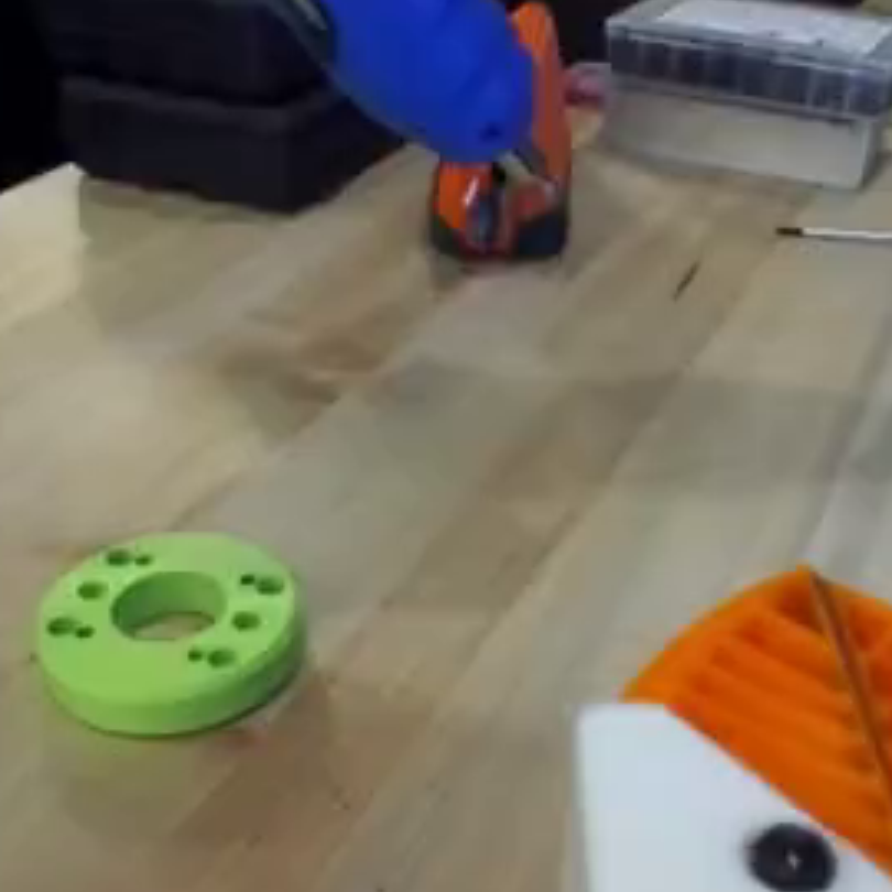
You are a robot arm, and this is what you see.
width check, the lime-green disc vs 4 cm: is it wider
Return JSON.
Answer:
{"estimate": true}
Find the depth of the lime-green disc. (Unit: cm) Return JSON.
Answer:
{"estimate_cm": 37.8}
